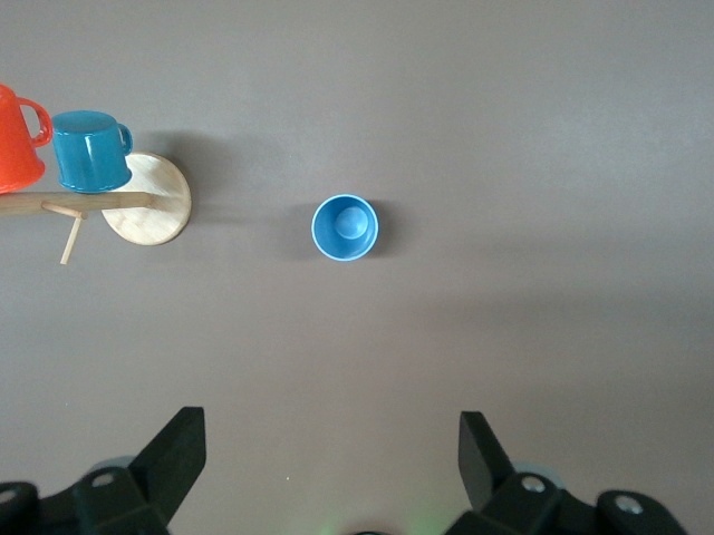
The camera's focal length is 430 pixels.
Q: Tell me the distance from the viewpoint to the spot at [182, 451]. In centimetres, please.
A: 13.3 centimetres.
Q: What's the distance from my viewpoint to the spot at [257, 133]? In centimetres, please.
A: 59.9 centimetres.
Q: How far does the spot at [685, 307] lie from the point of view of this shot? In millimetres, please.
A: 611 millimetres.
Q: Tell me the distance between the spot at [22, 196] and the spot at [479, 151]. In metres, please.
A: 0.520 metres.
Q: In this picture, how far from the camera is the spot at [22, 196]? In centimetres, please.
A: 39.5 centimetres.
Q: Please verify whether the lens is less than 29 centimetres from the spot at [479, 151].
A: No.
